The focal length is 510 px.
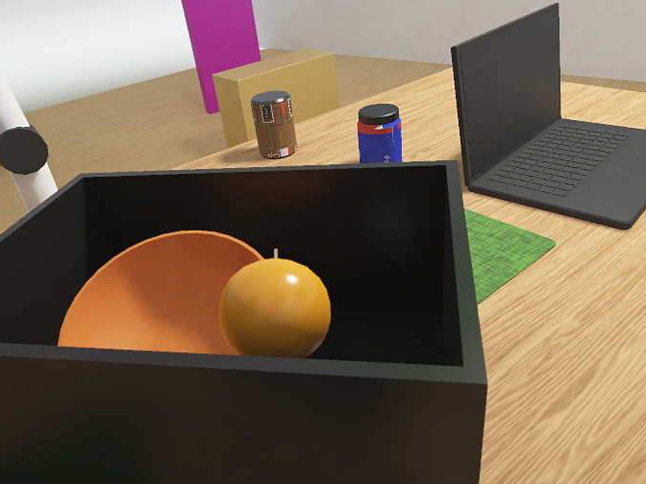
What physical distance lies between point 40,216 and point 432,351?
1.262ft

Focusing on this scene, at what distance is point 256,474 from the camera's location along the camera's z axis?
1.023 ft

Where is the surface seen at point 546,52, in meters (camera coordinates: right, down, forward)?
(0.371, -0.315, 0.865)

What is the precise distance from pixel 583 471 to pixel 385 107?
608 mm

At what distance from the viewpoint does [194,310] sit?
45.9 centimetres

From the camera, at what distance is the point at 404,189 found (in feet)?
1.54

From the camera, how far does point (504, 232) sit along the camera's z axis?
2.169 ft

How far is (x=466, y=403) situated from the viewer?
0.25 meters

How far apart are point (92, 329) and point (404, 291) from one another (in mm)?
297

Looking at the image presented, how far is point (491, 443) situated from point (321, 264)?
0.23m

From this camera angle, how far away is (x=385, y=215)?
0.49 metres

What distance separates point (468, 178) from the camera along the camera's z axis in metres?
0.76

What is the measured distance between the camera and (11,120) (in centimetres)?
64.8

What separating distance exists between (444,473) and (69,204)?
1.368ft

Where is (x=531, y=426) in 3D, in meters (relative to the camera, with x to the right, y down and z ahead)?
(0.167, 0.148, 0.417)

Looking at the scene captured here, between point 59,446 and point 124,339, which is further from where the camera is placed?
point 124,339

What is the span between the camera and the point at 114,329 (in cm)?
43.6

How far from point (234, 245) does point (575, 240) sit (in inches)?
16.90

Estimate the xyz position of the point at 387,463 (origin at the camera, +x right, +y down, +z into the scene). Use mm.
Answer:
(36, 122, 284)
